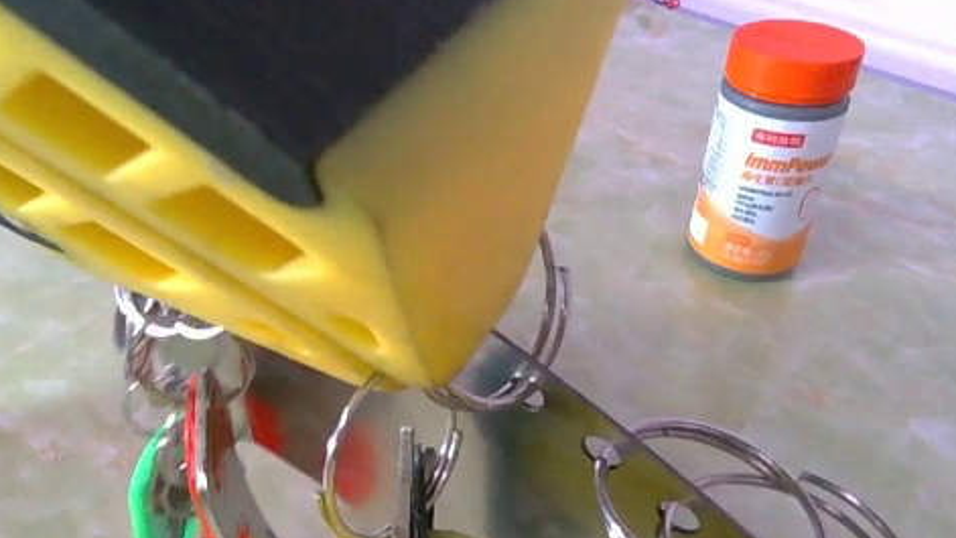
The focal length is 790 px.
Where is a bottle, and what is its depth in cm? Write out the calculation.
Pixel: (788, 68)
Edges: (735, 274), (804, 21)
Size in the image = sqrt((804 - 735)**2 + (274 - 21)**2) = 262 px
Actual size ~ 11.4 cm
Distance = focal length * actual size / size in the image = 790 * 11.4 / 262 = 34.4 cm
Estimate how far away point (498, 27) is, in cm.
4.6
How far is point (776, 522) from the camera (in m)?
0.264
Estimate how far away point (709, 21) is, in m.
0.684
